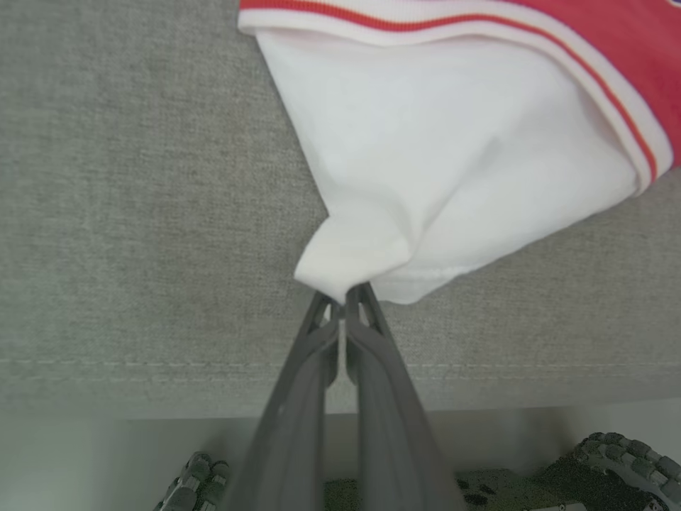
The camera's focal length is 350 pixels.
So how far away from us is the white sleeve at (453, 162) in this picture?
10.0 cm
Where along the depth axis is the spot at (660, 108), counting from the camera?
10.9 cm
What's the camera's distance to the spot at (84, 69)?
8.9 cm
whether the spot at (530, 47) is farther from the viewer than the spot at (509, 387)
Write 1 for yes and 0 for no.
0
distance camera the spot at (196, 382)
11.3 cm
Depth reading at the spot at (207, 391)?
11.4 cm
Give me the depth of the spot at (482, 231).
11.0 cm
